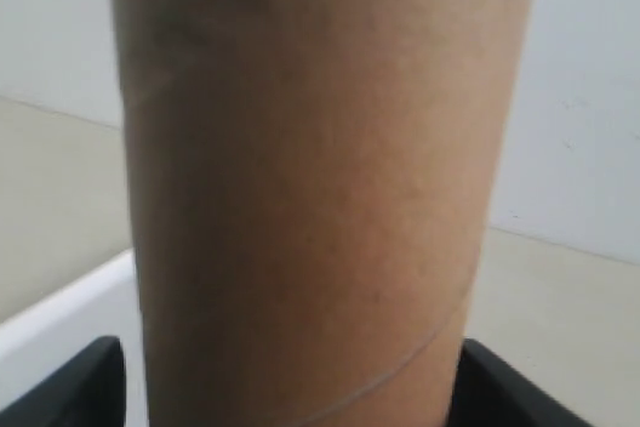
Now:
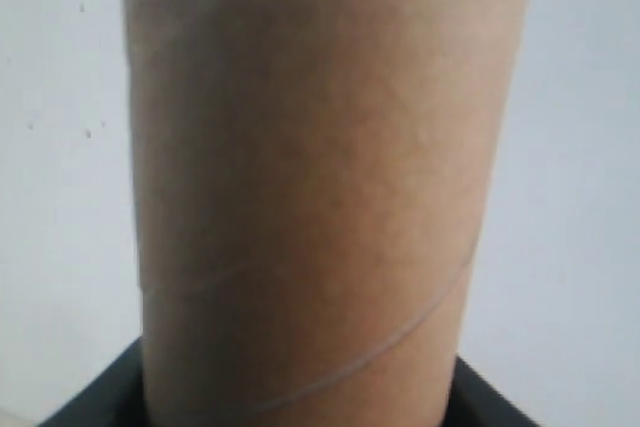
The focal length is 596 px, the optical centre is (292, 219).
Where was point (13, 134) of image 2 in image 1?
out of view
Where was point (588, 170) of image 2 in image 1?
out of view
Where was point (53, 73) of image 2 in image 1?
out of view
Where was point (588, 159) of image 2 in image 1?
out of view
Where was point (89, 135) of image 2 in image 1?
out of view
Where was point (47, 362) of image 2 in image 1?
[76, 44]
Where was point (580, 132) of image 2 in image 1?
out of view
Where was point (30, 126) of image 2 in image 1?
out of view
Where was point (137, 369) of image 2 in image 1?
on the gripper
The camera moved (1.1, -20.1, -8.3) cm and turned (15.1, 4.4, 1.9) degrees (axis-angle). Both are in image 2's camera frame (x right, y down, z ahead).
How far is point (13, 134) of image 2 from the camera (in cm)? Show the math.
Same point in image 1: out of view, so can't triangulate
Depth by eye ≈ 74.4 cm
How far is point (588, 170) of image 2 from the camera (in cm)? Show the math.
Same point in image 1: out of view, so can't triangulate
Depth by eye ≈ 47.2 cm
